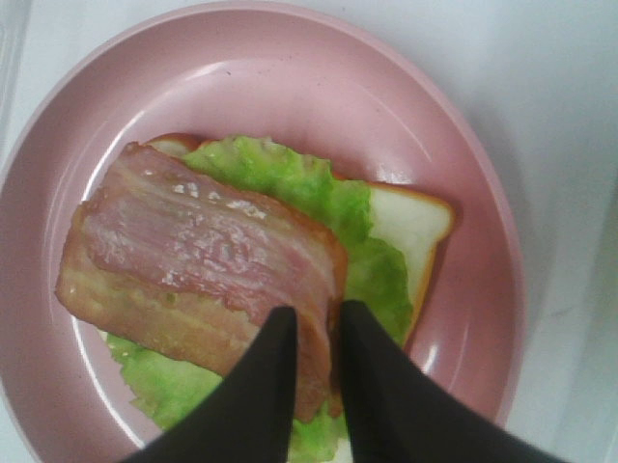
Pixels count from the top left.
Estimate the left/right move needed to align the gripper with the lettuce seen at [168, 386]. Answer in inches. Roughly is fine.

Roughly 2 in left for the lettuce seen at [168, 386].

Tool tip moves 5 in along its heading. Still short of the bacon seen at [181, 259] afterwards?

no

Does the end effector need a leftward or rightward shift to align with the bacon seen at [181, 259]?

Hmm, left.

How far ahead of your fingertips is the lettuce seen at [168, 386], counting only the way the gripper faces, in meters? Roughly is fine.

About 0.05 m along the axis.

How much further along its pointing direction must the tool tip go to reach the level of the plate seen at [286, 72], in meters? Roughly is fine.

About 0.10 m, forward only.

